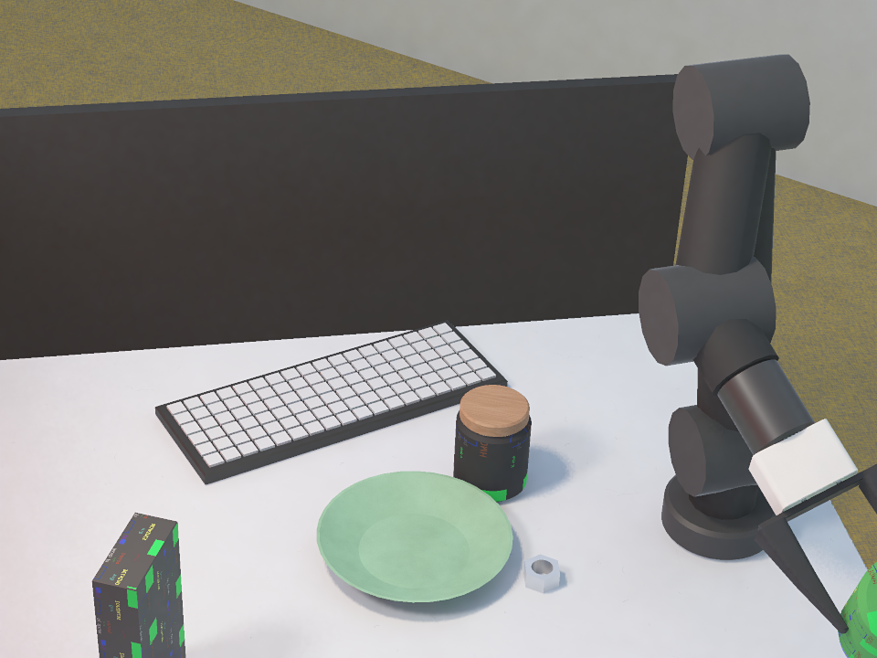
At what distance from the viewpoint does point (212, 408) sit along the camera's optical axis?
6.319ft

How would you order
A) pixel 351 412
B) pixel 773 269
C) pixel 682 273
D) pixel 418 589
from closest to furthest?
1. pixel 682 273
2. pixel 418 589
3. pixel 351 412
4. pixel 773 269

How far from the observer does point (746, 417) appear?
5.144 feet

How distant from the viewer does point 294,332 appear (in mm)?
2336

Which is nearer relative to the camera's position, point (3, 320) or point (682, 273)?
point (682, 273)

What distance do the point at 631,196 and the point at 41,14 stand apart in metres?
2.805

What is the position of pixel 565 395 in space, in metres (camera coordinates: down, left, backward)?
(0.072, -0.139, -1.997)

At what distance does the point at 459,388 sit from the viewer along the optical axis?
1.976 m

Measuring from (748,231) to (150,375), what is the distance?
71.8 cm

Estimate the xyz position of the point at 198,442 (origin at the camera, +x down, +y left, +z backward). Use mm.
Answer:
(117, 246, -1879)

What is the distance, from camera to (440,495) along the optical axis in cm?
182.9

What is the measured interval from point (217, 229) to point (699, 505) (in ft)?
2.440

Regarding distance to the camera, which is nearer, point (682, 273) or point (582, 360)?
point (682, 273)

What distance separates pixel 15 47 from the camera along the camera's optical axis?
4.568m

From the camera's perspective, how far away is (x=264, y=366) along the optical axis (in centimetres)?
202.0

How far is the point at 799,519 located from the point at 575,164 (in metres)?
0.612

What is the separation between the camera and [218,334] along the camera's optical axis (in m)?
2.318
